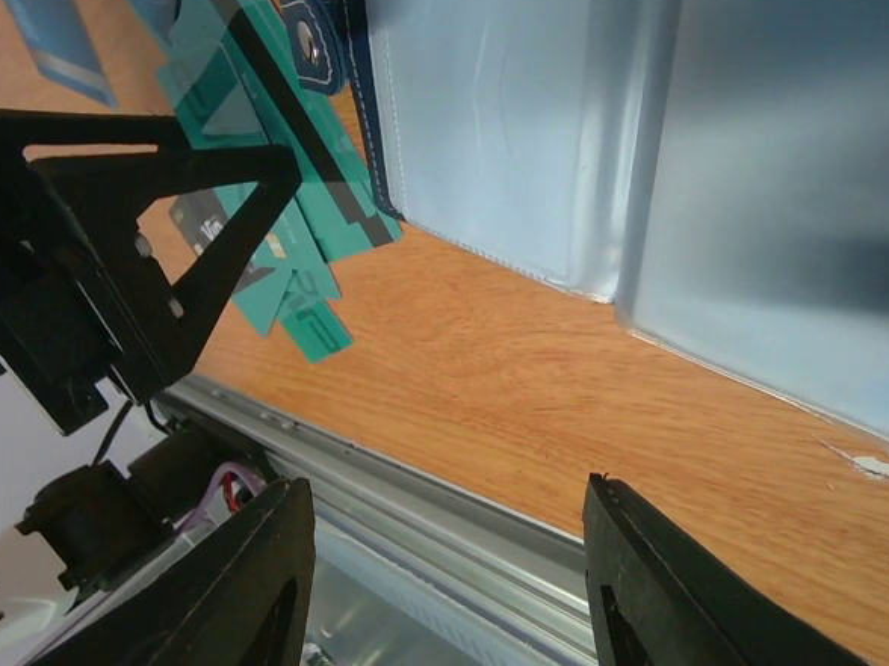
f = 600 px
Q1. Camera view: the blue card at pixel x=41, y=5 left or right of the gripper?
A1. left

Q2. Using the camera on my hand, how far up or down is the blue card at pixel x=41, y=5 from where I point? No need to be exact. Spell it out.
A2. up eight centimetres

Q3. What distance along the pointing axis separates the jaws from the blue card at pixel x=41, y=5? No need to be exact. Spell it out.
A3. twenty-three centimetres

